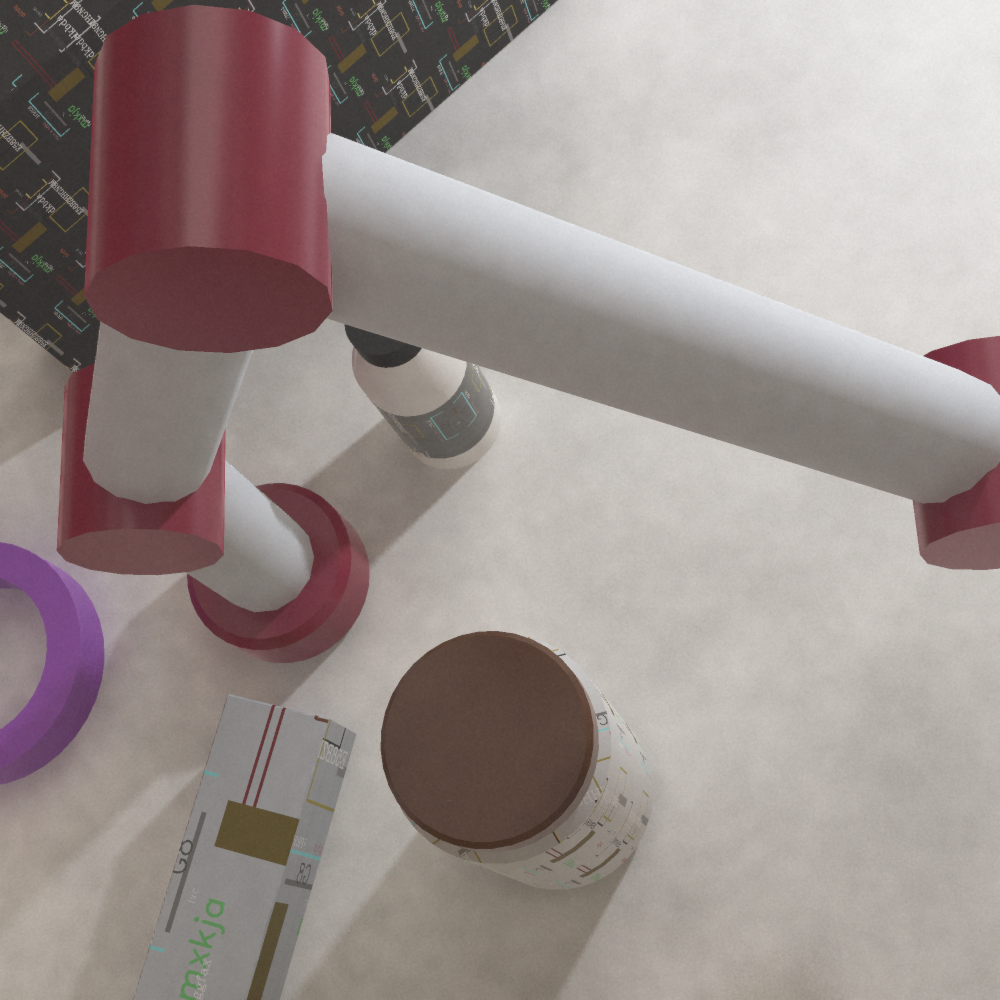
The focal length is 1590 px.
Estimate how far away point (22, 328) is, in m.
0.681
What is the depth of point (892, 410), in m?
0.466
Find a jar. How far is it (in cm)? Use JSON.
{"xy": [516, 761], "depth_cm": 51.8}
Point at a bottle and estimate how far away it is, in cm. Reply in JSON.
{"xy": [427, 399], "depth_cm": 63.5}
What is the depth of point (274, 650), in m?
0.671
